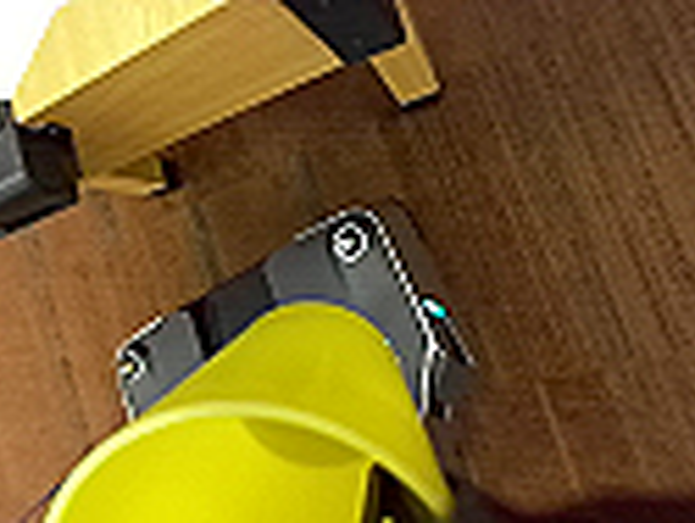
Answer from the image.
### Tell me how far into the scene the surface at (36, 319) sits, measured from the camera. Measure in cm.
155.7 cm

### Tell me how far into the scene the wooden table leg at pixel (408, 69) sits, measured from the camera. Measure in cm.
87.9 cm

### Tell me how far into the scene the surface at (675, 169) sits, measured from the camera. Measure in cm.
90.5 cm

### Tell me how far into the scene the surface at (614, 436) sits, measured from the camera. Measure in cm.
95.2 cm

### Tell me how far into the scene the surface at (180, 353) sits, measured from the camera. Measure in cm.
96.6 cm

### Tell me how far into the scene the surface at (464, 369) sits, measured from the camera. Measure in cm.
80.6 cm

